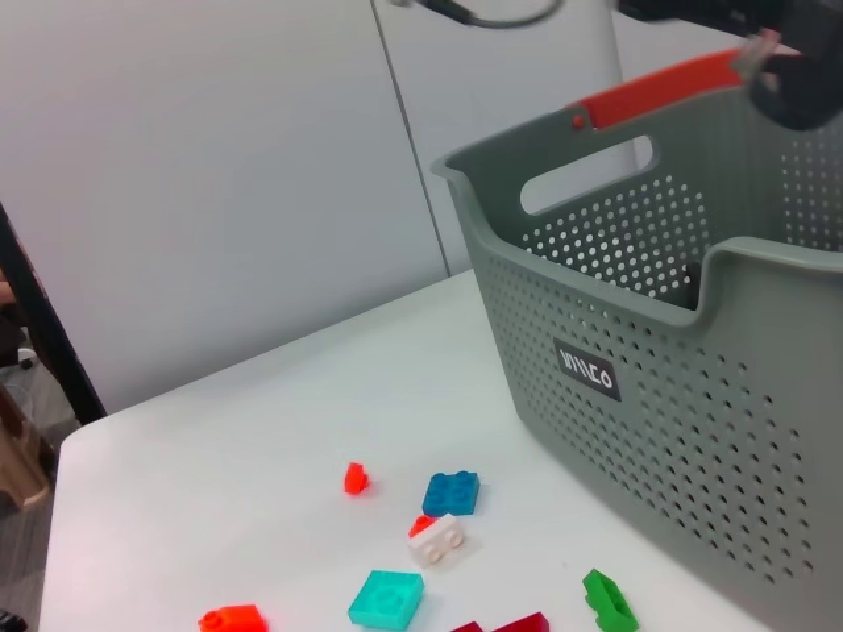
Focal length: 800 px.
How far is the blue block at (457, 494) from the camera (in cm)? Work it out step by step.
True size ≈ 3.3 cm
Edge pixels: (426, 494), (477, 494)
Apparent size = 477 - 426 = 51 px
Distance = focal length · true size / apparent size = 800 · 3.3 / 51 = 51.8 cm
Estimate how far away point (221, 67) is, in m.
0.755
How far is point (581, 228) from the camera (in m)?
0.585
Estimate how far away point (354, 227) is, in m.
0.845
